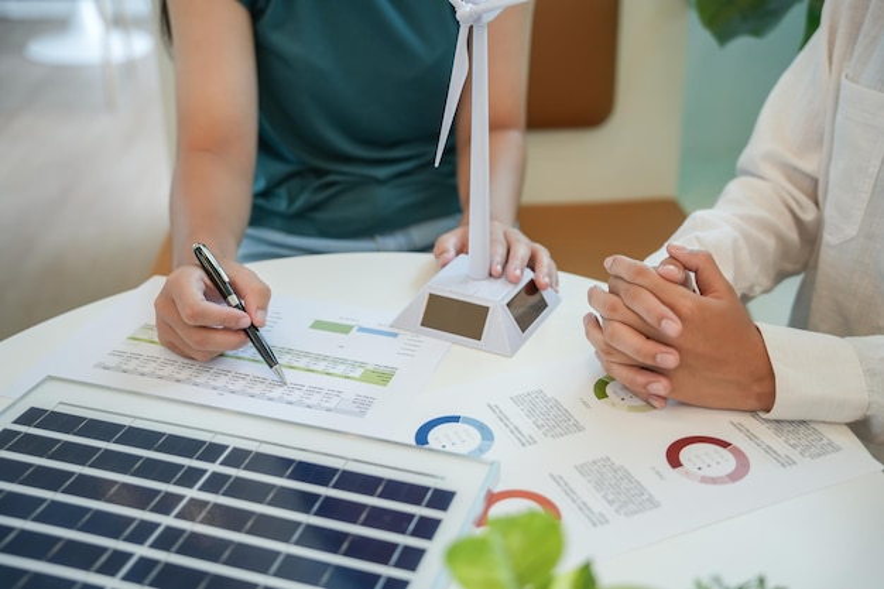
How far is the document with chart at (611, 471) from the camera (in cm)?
78.9
